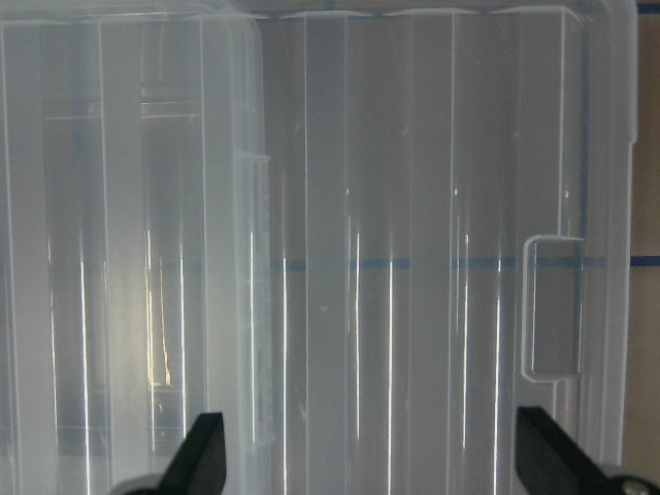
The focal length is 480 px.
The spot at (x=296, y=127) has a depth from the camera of 458 mm.
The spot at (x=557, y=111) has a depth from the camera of 452 mm.
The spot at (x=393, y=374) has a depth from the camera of 473 mm.
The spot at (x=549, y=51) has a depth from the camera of 448 mm.
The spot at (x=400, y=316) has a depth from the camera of 469 mm.
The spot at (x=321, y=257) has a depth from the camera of 467 mm.
